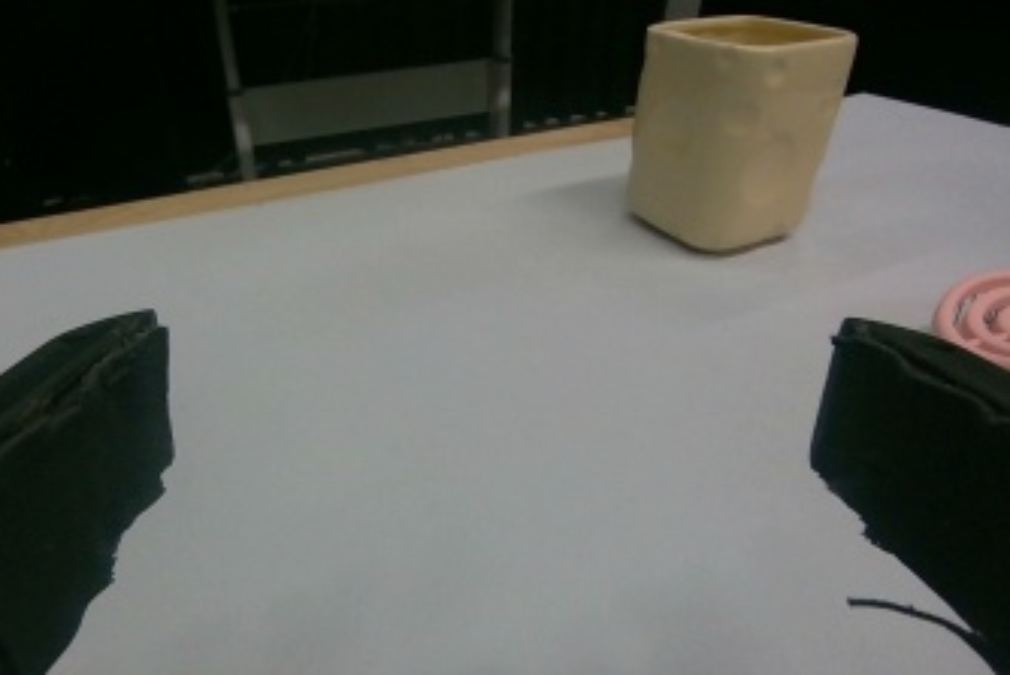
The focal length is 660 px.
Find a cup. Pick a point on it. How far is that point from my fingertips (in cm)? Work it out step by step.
Where the fingertips would meet: at (485, 359), depth: about 11.4 cm
Cup: at (742, 80), depth: about 31.2 cm
Ahead = object depth - fingertip depth = 31.2 - 11.4 = 19.8 cm
Right of the fingertips: about 14.0 cm
Down from the fingertips: about -12.0 cm
Distance = sqrt(ahead^2 + right^2 + down^2) = sqrt(19.8^2 + 14.0^2 + (-12.0)^2) = 27.1 cm
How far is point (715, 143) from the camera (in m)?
0.332
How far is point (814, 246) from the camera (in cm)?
37.5
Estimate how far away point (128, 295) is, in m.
0.345
